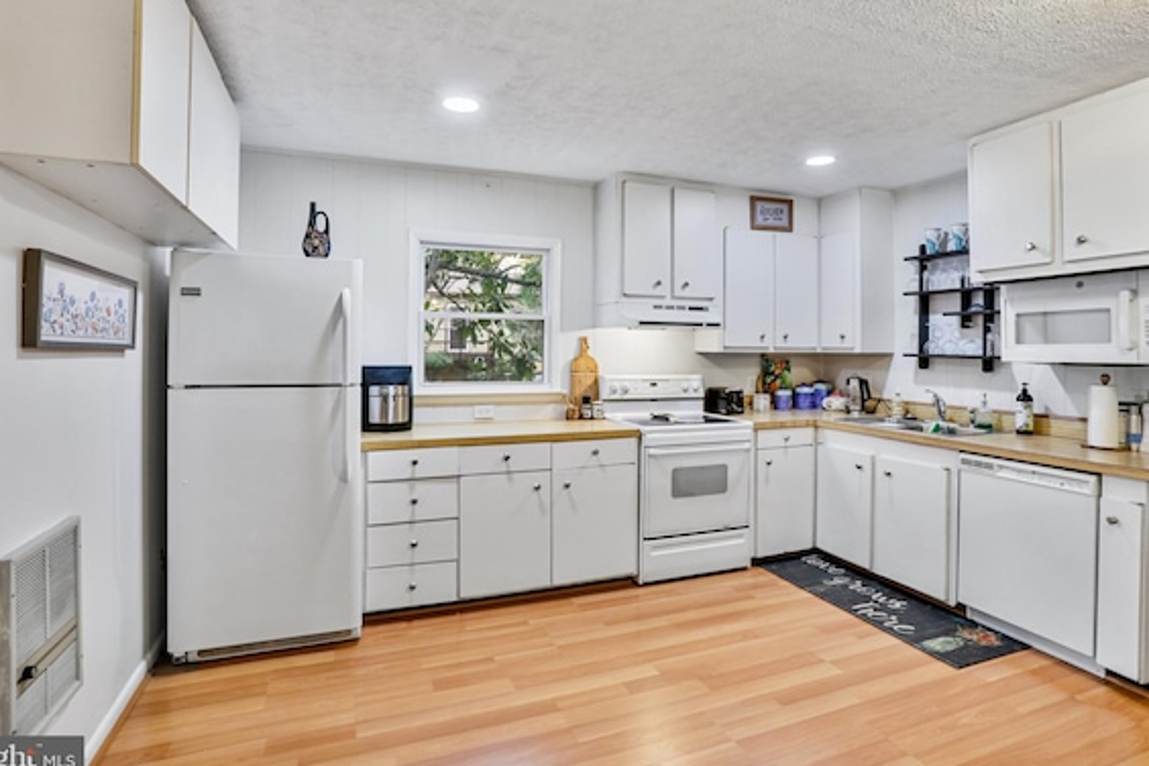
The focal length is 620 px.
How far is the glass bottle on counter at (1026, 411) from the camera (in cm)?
329.3
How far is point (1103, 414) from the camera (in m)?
2.802
